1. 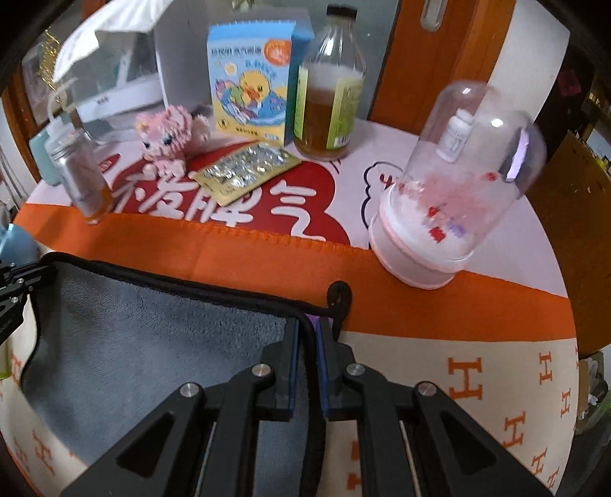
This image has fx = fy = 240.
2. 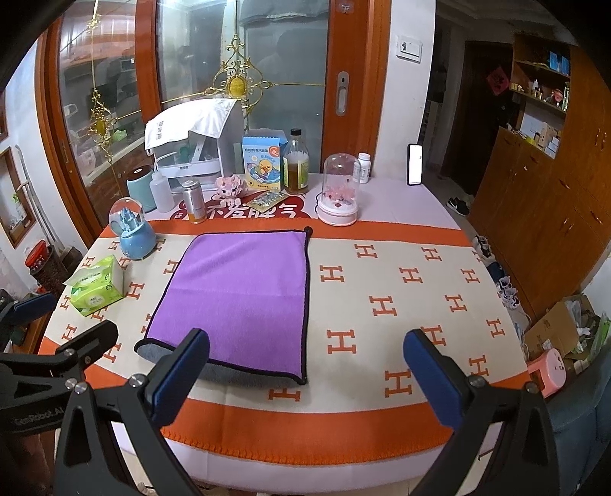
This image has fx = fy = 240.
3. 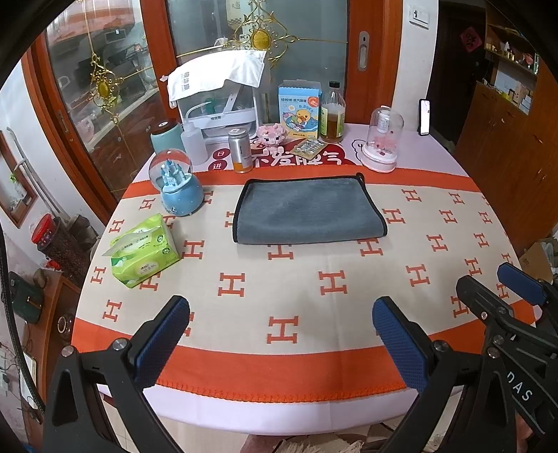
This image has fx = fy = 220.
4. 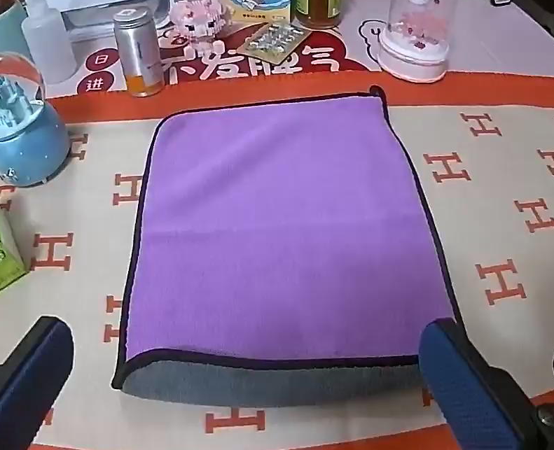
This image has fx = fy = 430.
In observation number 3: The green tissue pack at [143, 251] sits 13.5 in from the camera.
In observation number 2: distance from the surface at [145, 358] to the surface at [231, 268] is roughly 9.8 in
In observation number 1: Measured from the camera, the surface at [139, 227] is 7.8 in away.
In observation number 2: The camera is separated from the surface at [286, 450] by 9.5 in.
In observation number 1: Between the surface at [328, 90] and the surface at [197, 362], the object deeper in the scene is the surface at [328, 90].
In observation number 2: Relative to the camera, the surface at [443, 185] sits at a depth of 99.4 in.
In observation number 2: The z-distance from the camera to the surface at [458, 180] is 98.3 in.
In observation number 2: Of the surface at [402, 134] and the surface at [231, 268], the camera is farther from the surface at [402, 134].
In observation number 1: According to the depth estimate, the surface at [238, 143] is 11.0 in from the camera.
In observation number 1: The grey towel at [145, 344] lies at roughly 5.4 in from the camera.
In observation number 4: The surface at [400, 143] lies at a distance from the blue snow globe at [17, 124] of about 16.7 in.
